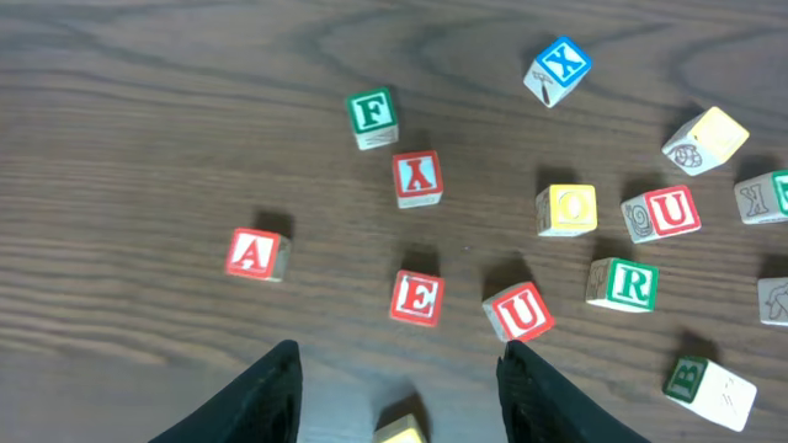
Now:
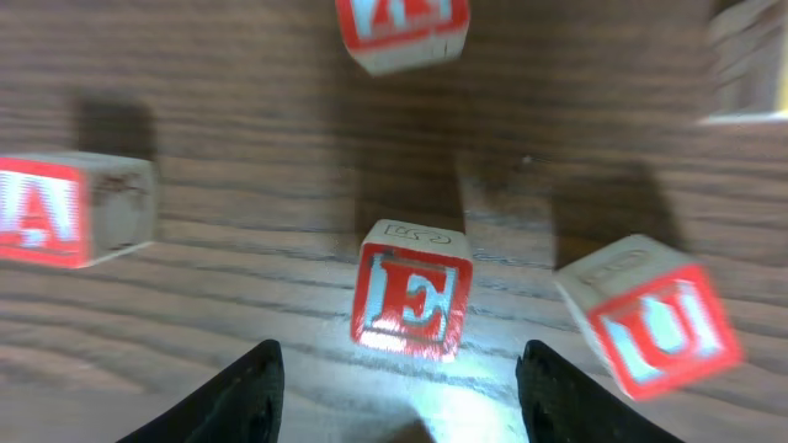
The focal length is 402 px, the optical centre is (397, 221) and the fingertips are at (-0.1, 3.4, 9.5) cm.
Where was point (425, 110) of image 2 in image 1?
[423, 224]
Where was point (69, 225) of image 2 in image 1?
[265, 259]
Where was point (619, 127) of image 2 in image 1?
[504, 236]
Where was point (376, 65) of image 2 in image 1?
[403, 204]
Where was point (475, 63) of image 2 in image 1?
[444, 206]
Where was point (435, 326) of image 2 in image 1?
[428, 310]
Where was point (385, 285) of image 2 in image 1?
[407, 289]
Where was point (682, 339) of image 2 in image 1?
[530, 316]
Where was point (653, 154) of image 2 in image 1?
[520, 248]
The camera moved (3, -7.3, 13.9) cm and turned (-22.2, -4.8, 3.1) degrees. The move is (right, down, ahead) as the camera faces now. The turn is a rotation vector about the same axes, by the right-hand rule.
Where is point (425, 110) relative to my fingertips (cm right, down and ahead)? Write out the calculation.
Same point in image 1: (423, 224)
Lens distortion: small
Without the rotation = (423, 224) rotated by (22.2, 4.8, -3.1) degrees = (457, 57)
Disparity in y = 57 − 110 = -53 px
Pixels from centre = 57 − 221 = -164 px
Depth = (focal length × move down − pixels from centre × move ahead) ÷ disparity = (402 × (-7.3) − (-164) × 13.9) ÷ (-53) = (-2934.6 − (-2279.6)) ÷ (-53) = -655 ÷ (-53) = 12.4 cm
Right of the camera = (x − centre x) × depth ÷ focal length = (425 − 397) × 12.4 ÷ 402 = 0.9 cm
Down from the camera = (y − centre y) × depth ÷ focal length = (110 − 221) × 12.4 ÷ 402 = -3.4 cm
Offset = (right, down, depth) − fingertips = (0.9, -3.4, 12.4) − (-0.1, 3.4, 9.5) = (1.0, -6.8, 2.9) cm
Between the fingers? no
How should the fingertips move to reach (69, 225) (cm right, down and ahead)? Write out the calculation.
Same point in image 1: (265, 259)
Lens distortion: small
Without the rotation = (265, 259) rotated by (22.2, 4.8, -3.1) degrees = (296, 107)
Disparity in x = 296 − 69 = 227 px
Pixels from centre = 296 − 397 = -101 px
Depth = (focal length × move right − pixels from centre × move ahead) ÷ disparity = (402 × 3 − (-101) × 13.9) ÷ 227 = (1206 − (-1403.9)) ÷ 227 = 2609.9 ÷ 227 = 11.5 cm
Right of the camera = (x − centre x) × depth ÷ focal length = (69 − 397) × 11.5 ÷ 402 = -9.4 cm
Down from the camera = (y − centre y) × depth ÷ focal length = (225 − 221) × 11.5 ÷ 402 = 0.1 cm
Offset = (right, down, depth) − fingertips = (-9.4, 0.1, 11.5) − (-0.1, 3.4, 9.5) = (-9.3, -3.3, 2.0) cm
Between the fingers? no
